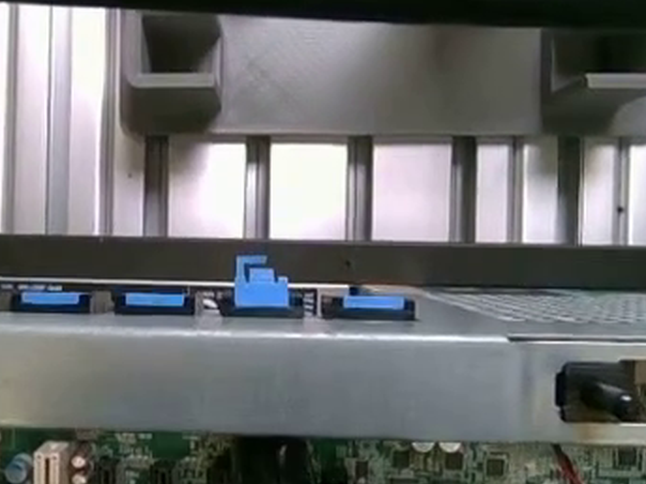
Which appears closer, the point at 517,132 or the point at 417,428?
the point at 417,428

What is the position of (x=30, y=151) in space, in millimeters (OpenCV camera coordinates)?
(-114, -36, 277)

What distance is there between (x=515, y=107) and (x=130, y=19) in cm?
14.7

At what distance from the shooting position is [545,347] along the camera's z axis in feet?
0.40

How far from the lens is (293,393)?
0.12 m

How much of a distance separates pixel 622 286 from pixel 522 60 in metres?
0.09

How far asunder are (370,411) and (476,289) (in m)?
0.16

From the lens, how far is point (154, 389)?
11.4cm

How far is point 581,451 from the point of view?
10.87 inches

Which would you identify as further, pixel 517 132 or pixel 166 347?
pixel 517 132

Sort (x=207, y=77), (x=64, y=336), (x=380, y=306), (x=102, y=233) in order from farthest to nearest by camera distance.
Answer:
(x=102, y=233) → (x=207, y=77) → (x=380, y=306) → (x=64, y=336)

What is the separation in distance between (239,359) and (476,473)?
0.600ft

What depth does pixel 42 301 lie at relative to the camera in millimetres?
133

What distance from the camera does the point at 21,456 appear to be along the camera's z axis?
257 millimetres

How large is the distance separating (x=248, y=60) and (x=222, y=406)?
19.2 centimetres

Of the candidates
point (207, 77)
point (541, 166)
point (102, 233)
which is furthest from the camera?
point (541, 166)

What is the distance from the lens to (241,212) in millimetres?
286

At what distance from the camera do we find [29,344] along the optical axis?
0.368ft

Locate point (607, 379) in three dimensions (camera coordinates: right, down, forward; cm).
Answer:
(4.3, 2.1, 12.1)

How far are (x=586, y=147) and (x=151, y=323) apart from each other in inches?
8.87

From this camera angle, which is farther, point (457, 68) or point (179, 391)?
point (457, 68)

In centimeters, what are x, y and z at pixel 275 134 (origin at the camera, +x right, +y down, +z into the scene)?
(-1.9, -4.1, 28.4)

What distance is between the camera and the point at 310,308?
154 millimetres
